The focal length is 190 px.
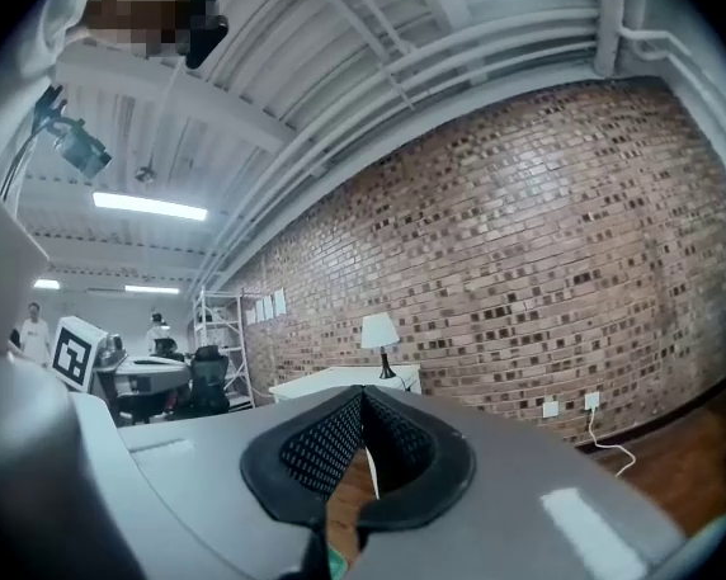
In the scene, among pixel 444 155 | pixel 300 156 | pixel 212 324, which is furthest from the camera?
pixel 212 324

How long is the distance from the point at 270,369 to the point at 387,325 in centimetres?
200.4

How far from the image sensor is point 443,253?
1.132 m

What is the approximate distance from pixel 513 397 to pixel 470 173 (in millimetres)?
1390

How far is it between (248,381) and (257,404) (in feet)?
1.276

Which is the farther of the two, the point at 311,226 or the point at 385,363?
the point at 311,226

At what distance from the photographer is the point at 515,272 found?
0.885m

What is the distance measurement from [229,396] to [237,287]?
6.383 feet

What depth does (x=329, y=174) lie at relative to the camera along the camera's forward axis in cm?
179.3

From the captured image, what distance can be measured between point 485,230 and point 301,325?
1.773 metres

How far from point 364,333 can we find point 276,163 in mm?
1641

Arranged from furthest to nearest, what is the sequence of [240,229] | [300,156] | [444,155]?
1. [240,229]
2. [300,156]
3. [444,155]

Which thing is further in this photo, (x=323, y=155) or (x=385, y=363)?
(x=323, y=155)

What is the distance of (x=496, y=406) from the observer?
0.874 m

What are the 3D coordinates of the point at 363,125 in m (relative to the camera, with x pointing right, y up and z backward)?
(0.004, 1.339, -1.277)

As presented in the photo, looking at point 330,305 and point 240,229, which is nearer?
point 330,305

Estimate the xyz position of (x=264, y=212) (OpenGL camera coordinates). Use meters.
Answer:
(-1.166, 0.922, -2.045)

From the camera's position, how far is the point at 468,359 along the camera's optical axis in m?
1.004

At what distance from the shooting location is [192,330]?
4681 millimetres

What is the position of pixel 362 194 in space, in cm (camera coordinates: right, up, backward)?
(-0.6, 81.0, -153.4)

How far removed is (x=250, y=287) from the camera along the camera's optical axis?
270.3 centimetres

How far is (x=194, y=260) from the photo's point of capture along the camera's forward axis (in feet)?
10.847

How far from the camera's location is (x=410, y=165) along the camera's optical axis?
1.285 m
